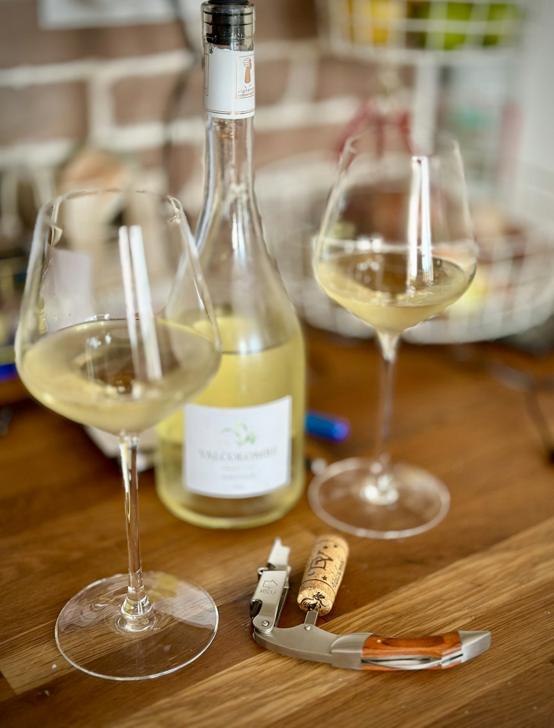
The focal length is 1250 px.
(1) Let me check the distance from the wine glass base near column 141, row 647 to the wine glass stem near column 135, row 588. [millimeters] Reply in plain English.
Solution: Best guess: 30 mm.
(2) Camera distance of the corkscrew foil cutter? [millimeters] Reply in plain English.
Solution: 571 mm.
(3) Let me know how far beyond the wine glass near column 121, row 386 the spot at pixel column 151, row 542 sits along the viewing direction. [millimeters] Reply in plain English.
Solution: That's about 127 mm.
(4) In this picture, how far from the camera is the blue pen? [millimeters] Reply in plain English.
Solution: Maybe 763 mm.
(5) Along the optical axis, what's the offset from the wine cork near column 323, row 574 to the spot at pixel column 168, row 91? [millimeters] Reply in plain English.
Solution: 272 mm more distance.
